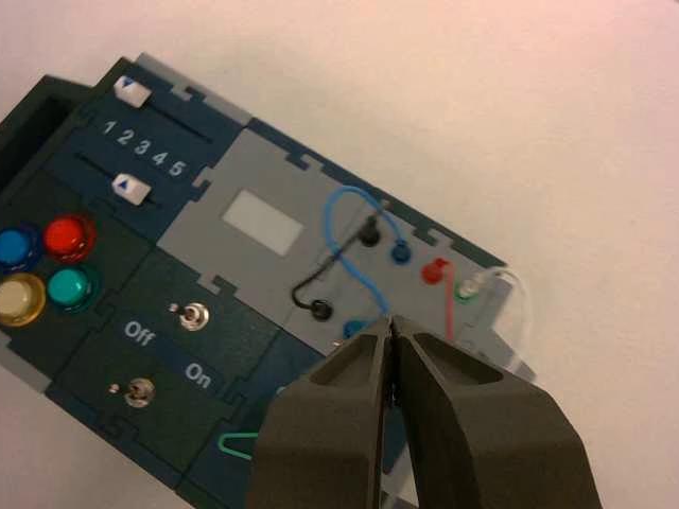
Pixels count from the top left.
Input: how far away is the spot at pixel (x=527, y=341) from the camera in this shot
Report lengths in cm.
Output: 35.0 cm
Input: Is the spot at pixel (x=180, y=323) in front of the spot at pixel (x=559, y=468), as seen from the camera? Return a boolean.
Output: false
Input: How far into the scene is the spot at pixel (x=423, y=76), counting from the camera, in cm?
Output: 41.4 cm
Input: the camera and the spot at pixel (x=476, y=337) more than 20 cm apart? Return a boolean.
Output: true
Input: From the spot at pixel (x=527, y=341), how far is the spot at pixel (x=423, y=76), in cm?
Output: 25.3 cm
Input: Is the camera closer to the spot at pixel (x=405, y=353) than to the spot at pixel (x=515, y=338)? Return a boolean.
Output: true
